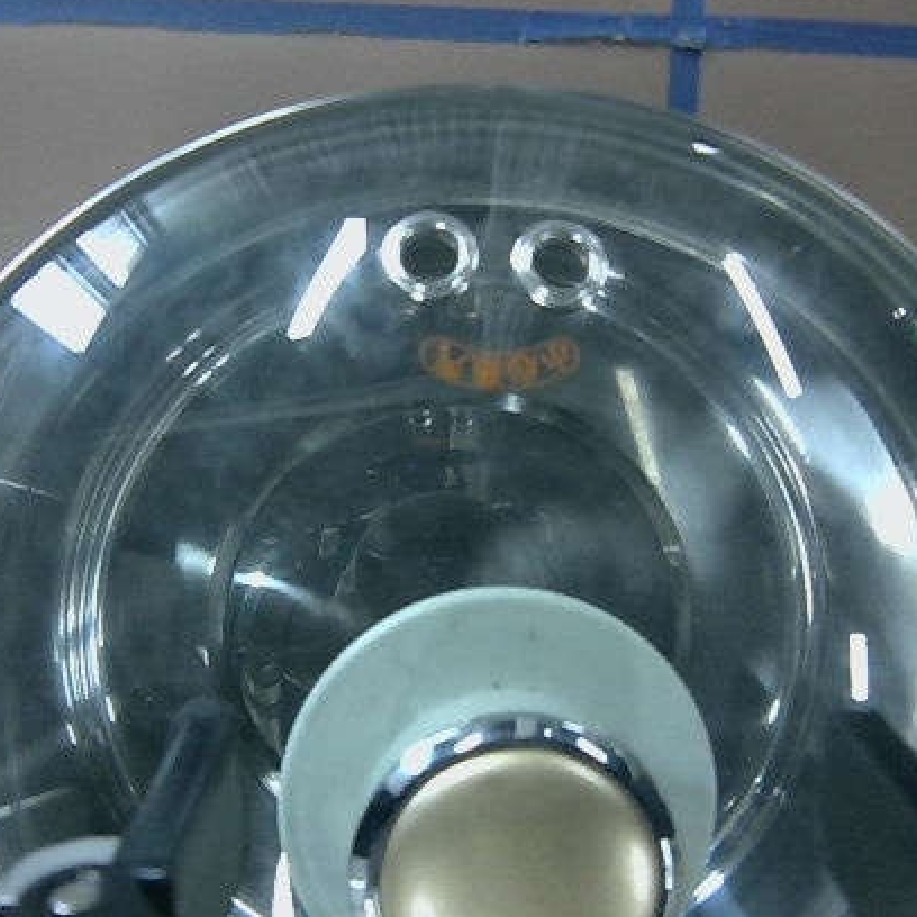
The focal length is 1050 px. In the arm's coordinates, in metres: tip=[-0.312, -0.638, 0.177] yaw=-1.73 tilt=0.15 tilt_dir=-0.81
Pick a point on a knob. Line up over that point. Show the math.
Knob: pixel (529, 870)
Going straight down, the gripper lands at: (530, 757)
Error right in the image ~ -0.004 m
Error up in the image ~ -0.007 m
Image right, in the arm's axes = (cos(yaw), sin(yaw)) = (cos(-1.73), sin(-1.73)) = (-0.159, -0.987)
Image up, in the arm's axes = (-sin(yaw), cos(yaw)) = (0.987, -0.159)
Move = error right * image right + error up * image up = -0.004 * (-0.159, -0.987) + (-0.007) * (0.987, -0.159) = (-0.006, 0.005) m
New position = tip + move = (-0.312, -0.638) + (-0.006, 0.005) = (-0.318, -0.633) m
Length of the move = sqrt((-0.006)**2 + 0.005**2) = 0.008 m
Lined up to begin with (within 0.02 m)? 0.008 < 0.02, so yes
